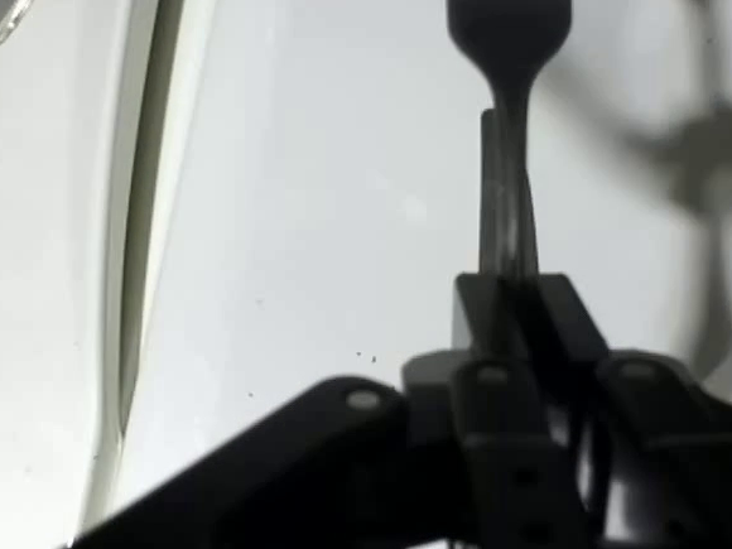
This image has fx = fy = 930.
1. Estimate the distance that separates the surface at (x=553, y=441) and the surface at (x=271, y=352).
approx. 18.5 centimetres
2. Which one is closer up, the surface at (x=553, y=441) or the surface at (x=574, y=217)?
the surface at (x=553, y=441)
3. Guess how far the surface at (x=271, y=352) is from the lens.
approx. 28.6 centimetres
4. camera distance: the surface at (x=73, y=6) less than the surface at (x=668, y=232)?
no
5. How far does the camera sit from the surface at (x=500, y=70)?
approx. 17.5 centimetres
